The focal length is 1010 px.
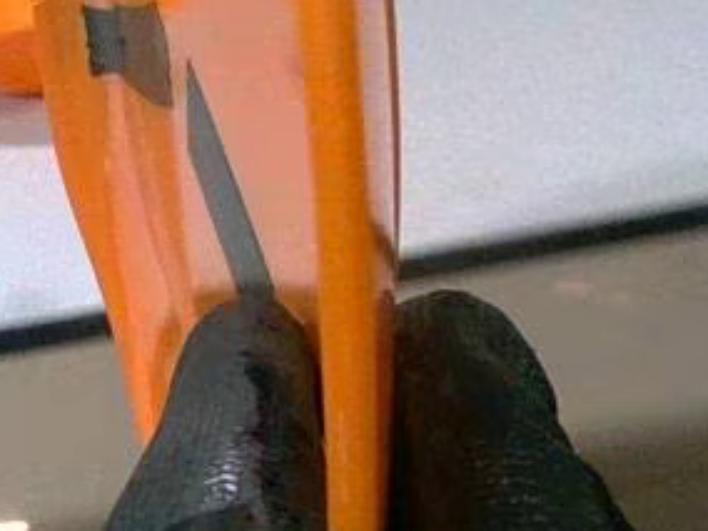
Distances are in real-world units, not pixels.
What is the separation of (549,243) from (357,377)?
0.311 m

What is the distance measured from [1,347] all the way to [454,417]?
0.324 metres

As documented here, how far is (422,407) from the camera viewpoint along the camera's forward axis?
2.90 inches

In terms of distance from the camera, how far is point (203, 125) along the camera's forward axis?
119mm

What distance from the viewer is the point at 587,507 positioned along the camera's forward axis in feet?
0.218

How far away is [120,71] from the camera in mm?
157

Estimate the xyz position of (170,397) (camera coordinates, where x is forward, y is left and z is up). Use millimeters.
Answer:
(76, 14, -10)

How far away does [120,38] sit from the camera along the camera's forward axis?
0.154 metres

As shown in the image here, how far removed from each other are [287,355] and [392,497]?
1.4 cm

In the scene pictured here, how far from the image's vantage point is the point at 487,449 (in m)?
0.069

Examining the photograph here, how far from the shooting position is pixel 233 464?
0.213 feet

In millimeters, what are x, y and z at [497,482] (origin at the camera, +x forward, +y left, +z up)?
(66, -9, -14)

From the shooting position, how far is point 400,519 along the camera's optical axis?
0.224 ft

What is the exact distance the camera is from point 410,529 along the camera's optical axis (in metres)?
0.067

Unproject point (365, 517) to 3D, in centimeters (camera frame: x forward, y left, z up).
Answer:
(6.6, -0.1, -1.6)

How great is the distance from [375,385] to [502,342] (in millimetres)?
17
